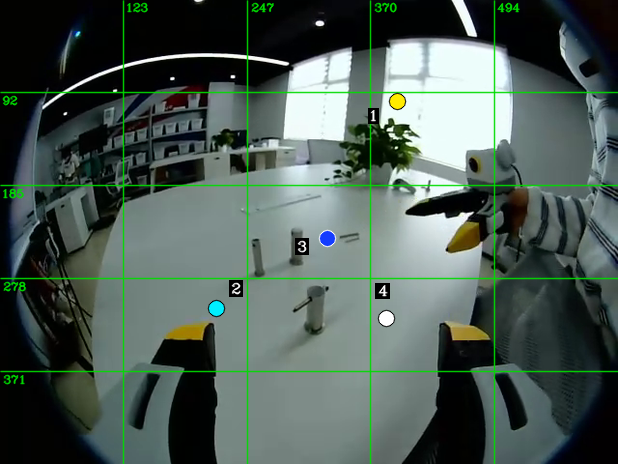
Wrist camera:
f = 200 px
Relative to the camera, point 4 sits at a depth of 261 millimetres.
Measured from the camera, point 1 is 2183 millimetres away.
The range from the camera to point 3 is 459 millimetres.
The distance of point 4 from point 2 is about 239 millimetres.
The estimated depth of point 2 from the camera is 249 millimetres.
